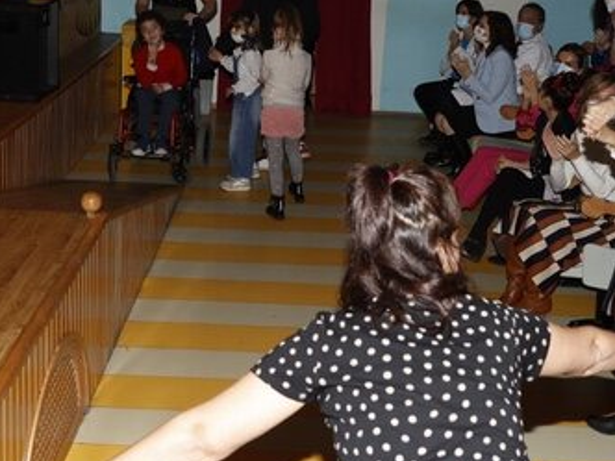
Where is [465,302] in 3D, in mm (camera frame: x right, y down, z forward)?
(290, 132, 2276)

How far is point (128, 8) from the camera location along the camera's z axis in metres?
11.3

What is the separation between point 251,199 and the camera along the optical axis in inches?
325

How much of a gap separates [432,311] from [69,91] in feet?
21.3

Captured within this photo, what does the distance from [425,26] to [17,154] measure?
5.26 metres

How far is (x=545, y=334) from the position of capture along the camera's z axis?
2.38 metres

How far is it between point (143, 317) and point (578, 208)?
215cm

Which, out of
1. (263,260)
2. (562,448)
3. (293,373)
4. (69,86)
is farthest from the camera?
(69,86)

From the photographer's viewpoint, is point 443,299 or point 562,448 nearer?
point 443,299

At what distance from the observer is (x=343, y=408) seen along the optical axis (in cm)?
217

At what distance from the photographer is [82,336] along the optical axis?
191 inches

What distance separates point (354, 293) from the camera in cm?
228

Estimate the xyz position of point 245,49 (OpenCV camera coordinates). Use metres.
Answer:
(-0.40, -1.16, 7.86)

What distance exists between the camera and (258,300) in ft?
20.8

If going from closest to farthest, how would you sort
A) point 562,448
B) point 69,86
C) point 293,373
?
1. point 293,373
2. point 562,448
3. point 69,86

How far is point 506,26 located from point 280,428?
4064 millimetres

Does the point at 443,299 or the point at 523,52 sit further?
the point at 523,52

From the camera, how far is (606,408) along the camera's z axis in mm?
5207

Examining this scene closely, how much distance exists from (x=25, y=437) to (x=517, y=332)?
2.09 meters

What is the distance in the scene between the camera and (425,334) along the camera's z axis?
2.20 metres

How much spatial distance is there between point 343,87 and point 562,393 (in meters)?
6.39

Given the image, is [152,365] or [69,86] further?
[69,86]

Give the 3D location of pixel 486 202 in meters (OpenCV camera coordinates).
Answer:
(1.01, -0.16, 6.97)
